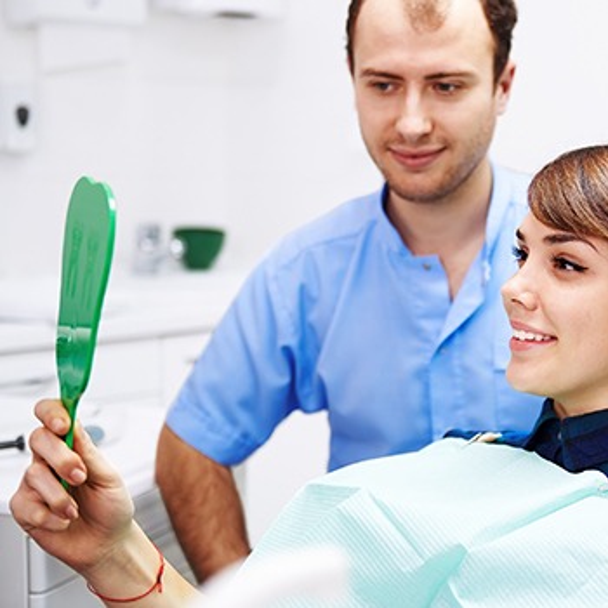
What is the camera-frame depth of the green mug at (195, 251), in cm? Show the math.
Edges: (173, 237), (226, 237)
Actual size across the view ≈ 13.9 cm
Size in pixels = 226 - 173 = 53 px
Focal length ≈ 1300 px
Depth = focal length · actual size / size in pixels = 1300 · 13.9 / 53 = 340.9 cm
